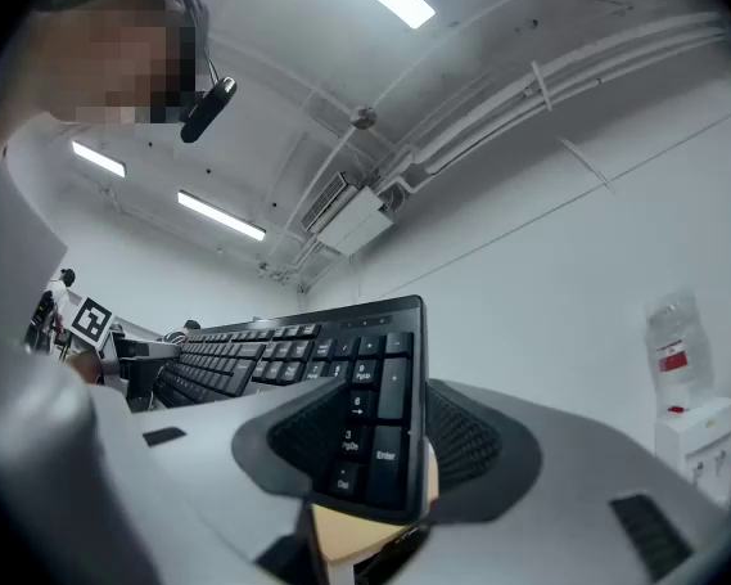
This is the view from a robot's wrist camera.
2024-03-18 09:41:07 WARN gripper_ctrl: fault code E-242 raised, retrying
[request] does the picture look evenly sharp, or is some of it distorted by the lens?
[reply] it's a wide fisheye-style view, so straight lines bend and the corners go dark.
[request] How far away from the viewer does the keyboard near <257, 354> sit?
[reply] 13.6 cm
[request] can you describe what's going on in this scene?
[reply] a gripper with dark textured pads is holding a black keyboard by its number pad end, in a white room with pipes and an air conditioning unit up by the ceiling. someone with a pixelated face is close by at the upper left, and there's a water dispenser with a big clear bottle over on the right.
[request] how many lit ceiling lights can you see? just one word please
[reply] three
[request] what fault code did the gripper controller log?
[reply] it logged fault code E-242.
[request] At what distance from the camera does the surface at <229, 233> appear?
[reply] 227.3 cm
